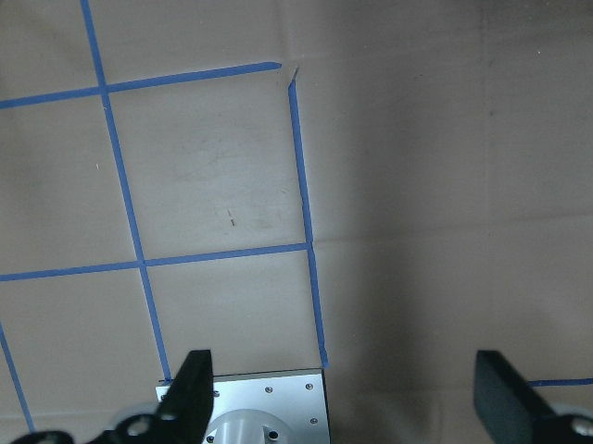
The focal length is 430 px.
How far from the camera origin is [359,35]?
0.514m

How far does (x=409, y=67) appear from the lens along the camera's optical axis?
0.520 m

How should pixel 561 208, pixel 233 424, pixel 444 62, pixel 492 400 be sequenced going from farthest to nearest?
pixel 233 424 → pixel 561 208 → pixel 444 62 → pixel 492 400

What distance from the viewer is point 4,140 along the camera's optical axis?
1.849ft

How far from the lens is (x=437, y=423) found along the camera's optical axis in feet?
2.110

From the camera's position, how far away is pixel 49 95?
0.547 m

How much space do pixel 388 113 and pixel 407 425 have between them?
1.498 feet

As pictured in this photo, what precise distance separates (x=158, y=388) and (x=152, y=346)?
68 millimetres

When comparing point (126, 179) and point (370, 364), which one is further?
point (370, 364)

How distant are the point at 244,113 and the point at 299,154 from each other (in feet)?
0.282

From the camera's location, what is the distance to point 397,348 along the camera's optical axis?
0.615 metres

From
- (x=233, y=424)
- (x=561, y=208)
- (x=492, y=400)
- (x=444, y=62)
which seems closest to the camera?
(x=492, y=400)

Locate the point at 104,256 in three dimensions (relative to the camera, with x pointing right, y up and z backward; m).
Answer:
(-0.277, -0.049, -0.599)

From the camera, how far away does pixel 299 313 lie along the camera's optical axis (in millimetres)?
608

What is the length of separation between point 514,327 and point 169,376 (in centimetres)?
50.1

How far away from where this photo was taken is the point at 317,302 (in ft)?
1.977

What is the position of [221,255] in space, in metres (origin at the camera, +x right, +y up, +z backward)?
(-0.113, -0.047, -0.592)

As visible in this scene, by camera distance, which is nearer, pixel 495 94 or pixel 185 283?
pixel 495 94

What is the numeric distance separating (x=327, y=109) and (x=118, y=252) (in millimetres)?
343

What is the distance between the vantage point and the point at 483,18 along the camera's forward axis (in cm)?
50.3

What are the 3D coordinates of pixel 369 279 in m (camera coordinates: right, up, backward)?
(0.088, -0.080, -0.591)

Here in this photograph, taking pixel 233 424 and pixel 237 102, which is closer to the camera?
pixel 237 102

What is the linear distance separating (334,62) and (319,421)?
50.0 centimetres
